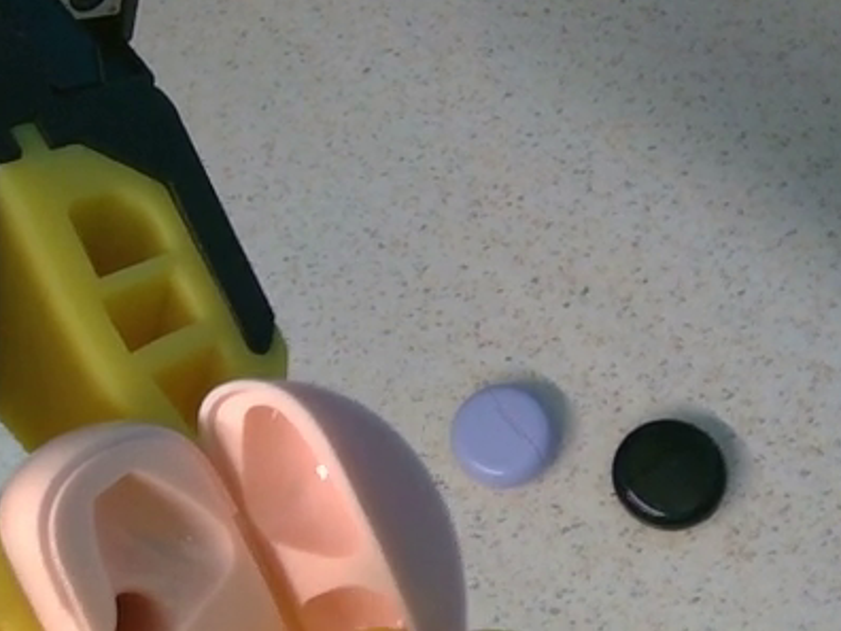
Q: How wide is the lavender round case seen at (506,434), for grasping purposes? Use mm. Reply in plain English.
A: In reality, the lavender round case seen at (506,434) is 46 mm wide.
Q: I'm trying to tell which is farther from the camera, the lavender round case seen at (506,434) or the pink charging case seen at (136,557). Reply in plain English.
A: Given the lavender round case seen at (506,434) and the pink charging case seen at (136,557), the farther one from the lens is the lavender round case.
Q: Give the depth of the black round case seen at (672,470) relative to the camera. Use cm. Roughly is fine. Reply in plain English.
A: The camera is separated from the black round case seen at (672,470) by 36 cm.
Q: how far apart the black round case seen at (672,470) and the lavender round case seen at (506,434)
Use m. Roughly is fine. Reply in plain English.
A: The vector from the black round case seen at (672,470) to the lavender round case seen at (506,434) has a length of 0.07 m.
